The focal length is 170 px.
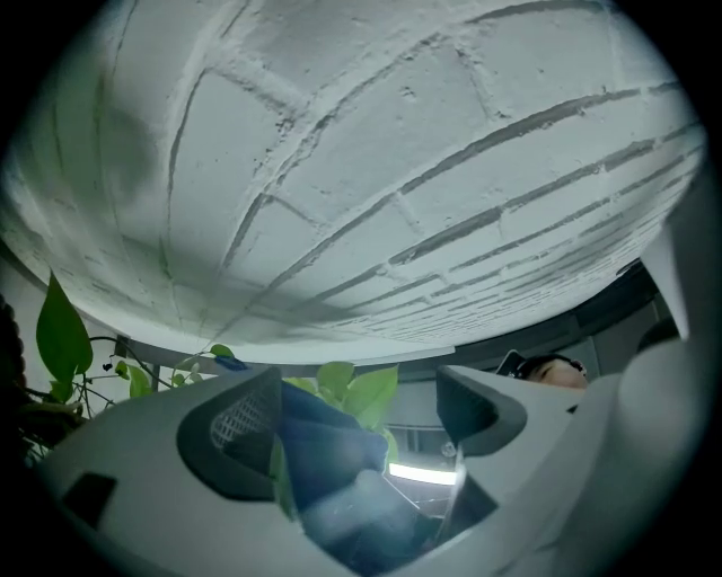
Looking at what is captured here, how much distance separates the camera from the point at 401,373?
8.068ft

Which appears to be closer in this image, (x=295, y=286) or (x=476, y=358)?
(x=295, y=286)

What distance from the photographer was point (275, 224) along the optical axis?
12.3 cm

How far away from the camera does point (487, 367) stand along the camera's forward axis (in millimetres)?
1713

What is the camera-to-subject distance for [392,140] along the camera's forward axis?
0.248 ft

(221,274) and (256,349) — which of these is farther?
(256,349)

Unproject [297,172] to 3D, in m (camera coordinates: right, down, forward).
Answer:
(-0.037, -0.070, 0.089)

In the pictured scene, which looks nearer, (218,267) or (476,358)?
(218,267)

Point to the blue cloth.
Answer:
(328,441)

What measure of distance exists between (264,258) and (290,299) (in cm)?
10.4

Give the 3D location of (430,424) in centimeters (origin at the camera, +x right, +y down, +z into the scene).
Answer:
(87.6, 166.1, 165.1)

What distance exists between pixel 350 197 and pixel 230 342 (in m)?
0.750

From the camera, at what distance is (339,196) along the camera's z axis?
0.353 ft

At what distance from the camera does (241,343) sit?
23.10 inches

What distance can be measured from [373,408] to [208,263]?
43.0cm

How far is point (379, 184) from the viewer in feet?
0.331

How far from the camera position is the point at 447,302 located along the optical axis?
32.1 cm

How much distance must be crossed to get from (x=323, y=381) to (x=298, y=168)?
2.068 ft
